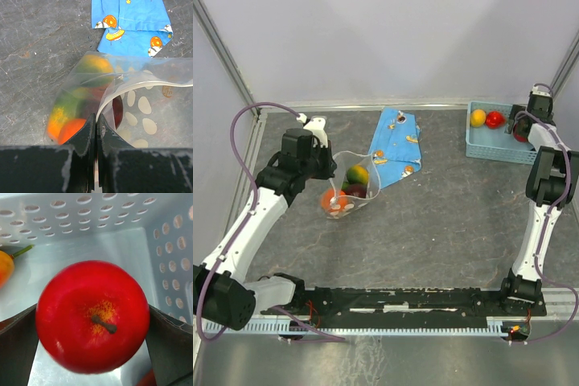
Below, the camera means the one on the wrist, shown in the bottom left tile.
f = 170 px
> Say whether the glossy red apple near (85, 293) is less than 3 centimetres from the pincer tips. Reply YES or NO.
NO.
